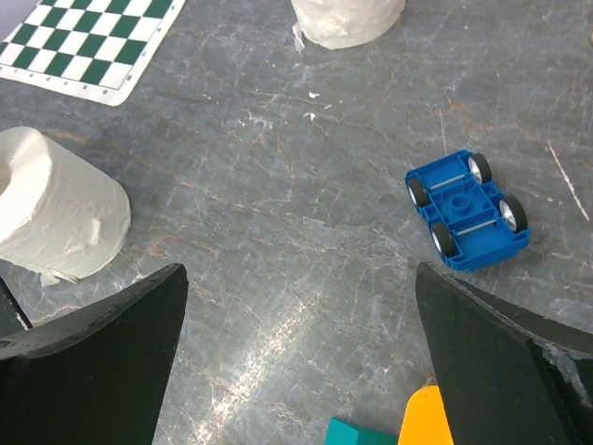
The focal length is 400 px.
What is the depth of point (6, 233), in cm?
30.6
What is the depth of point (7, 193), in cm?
31.9
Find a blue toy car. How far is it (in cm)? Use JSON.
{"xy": [475, 217], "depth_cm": 27.5}
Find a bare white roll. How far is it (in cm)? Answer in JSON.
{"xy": [47, 223], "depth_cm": 32.4}
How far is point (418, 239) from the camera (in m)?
0.315
